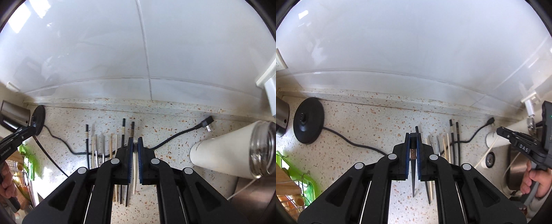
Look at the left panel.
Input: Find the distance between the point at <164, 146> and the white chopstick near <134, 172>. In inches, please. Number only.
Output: 3.9
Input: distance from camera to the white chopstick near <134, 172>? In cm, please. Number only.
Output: 23.7
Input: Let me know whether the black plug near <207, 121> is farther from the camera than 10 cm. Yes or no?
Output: yes
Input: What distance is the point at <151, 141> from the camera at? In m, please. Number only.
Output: 0.260
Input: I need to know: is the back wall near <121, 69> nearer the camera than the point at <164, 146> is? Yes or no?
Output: yes
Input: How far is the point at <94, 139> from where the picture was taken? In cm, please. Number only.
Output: 28.7
